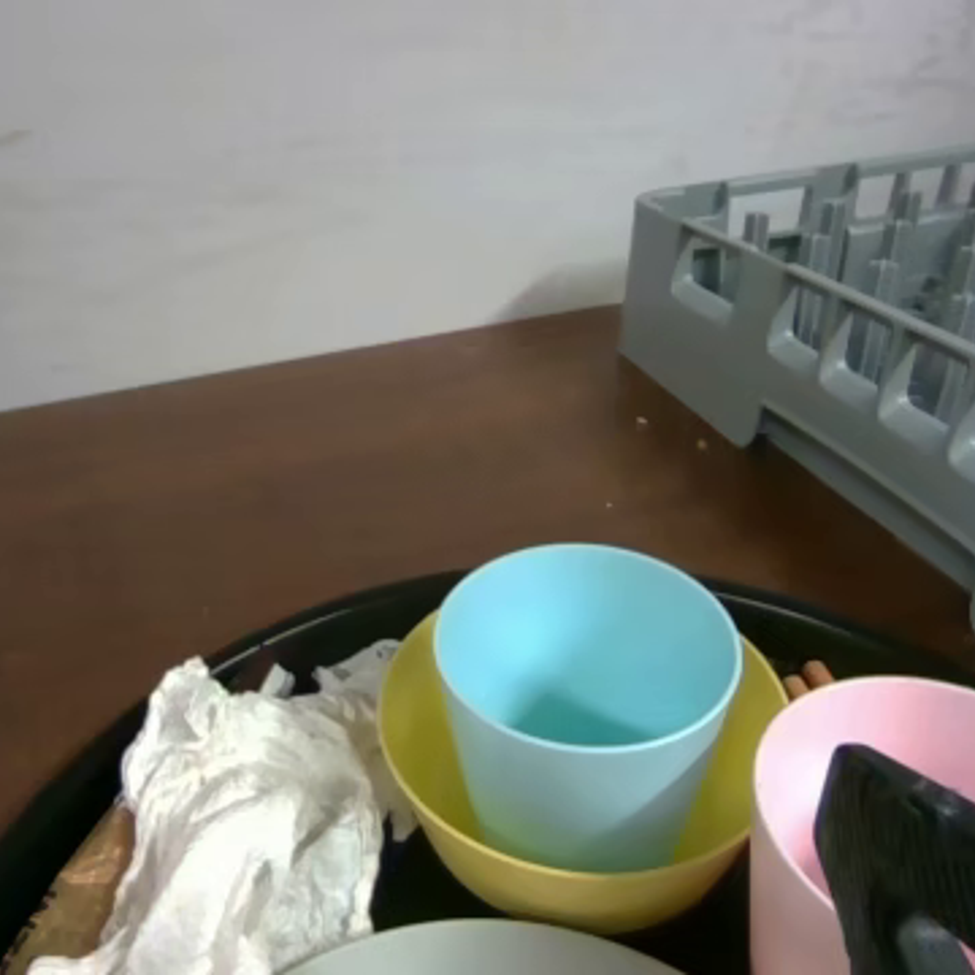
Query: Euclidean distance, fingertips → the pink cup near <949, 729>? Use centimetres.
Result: 16.9
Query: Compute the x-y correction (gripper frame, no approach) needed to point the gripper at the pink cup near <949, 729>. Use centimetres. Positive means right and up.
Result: 12.8, -6.7
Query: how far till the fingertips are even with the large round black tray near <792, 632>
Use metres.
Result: 0.204
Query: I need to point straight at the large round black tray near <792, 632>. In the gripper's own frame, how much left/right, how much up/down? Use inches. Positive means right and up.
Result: 5.9, -4.8
